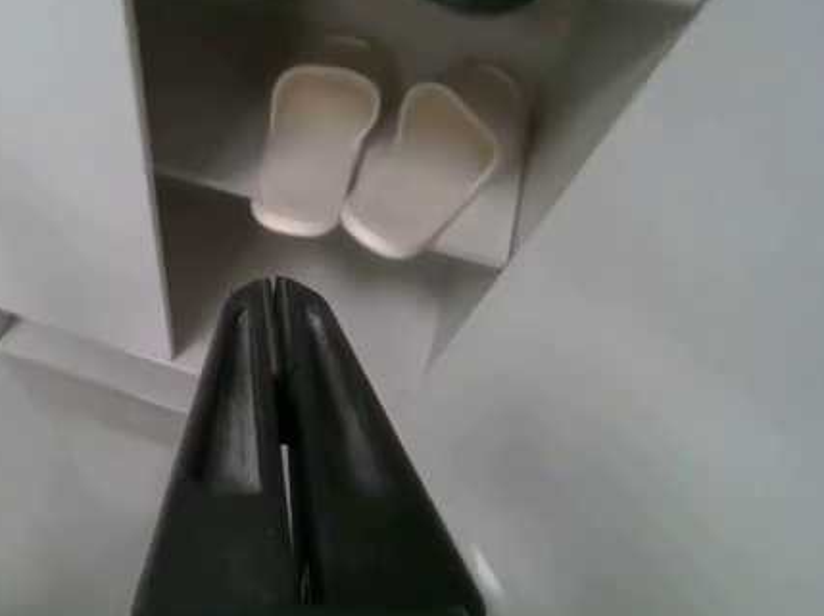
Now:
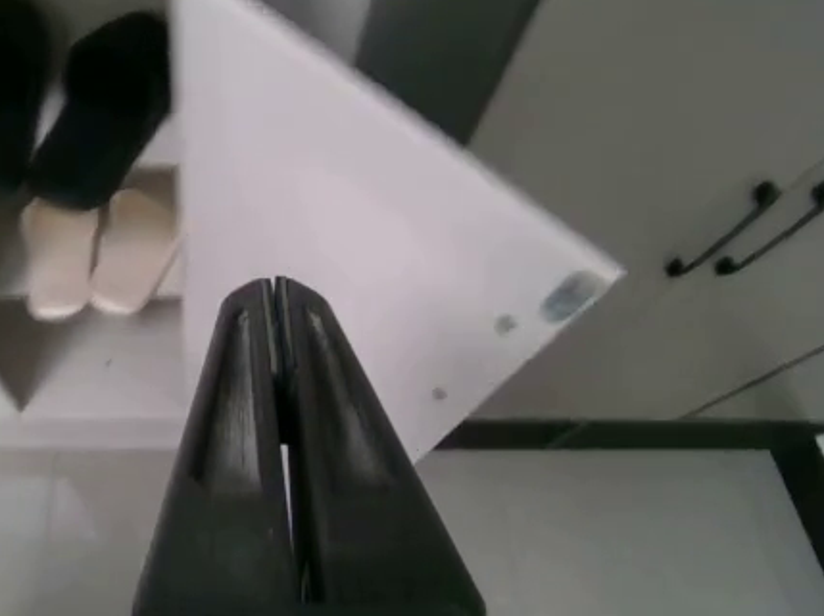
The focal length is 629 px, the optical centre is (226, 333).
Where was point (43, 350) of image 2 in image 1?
[222, 291]
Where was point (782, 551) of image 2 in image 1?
out of view
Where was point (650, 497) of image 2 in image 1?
out of view
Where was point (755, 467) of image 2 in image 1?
out of view
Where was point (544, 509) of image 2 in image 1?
out of view
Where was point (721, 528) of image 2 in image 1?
out of view
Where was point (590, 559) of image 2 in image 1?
out of view
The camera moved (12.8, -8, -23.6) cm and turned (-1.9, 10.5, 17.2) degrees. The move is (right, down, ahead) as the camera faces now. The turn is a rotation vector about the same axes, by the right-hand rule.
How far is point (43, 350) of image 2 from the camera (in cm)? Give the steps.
Match in image 1: (222, 291)
Lens distortion: small
Without the rotation = (222, 291) rotated by (1.9, -10.5, -17.2) degrees = (91, 290)
Disparity in y = 290 − 350 = -60 px
Pixels from centre = 290 − 333 = -43 px
Depth = (focal length × move down − pixels from centre × move ahead) / disparity = (629 × (-8) − (-43) × (-23.6)) / (-60) = (-5032 − 1014.8) / (-60) = -6046.8 / (-60) = 100.8 cm
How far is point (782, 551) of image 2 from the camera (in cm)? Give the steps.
Match in image 1: out of view, so can't triangulate
Estimated depth ≈ 108.4 cm
